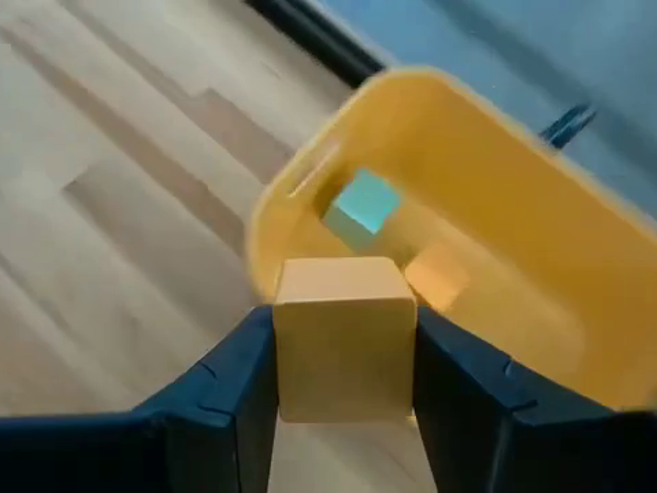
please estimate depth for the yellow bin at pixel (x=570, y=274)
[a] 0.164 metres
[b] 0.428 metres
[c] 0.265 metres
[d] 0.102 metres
[c]
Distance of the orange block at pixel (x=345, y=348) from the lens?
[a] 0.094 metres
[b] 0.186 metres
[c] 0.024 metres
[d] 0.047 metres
[a]
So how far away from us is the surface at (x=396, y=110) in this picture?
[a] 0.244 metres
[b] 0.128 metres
[a]
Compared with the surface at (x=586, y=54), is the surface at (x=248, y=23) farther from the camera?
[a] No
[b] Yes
[a]
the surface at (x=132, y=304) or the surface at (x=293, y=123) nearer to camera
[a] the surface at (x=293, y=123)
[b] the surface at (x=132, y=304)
[b]
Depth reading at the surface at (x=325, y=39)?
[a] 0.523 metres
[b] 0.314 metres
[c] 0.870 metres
[b]
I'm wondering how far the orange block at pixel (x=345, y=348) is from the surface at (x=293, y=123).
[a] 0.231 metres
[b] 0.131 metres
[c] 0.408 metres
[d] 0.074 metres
[a]
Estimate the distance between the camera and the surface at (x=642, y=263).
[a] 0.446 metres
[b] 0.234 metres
[b]
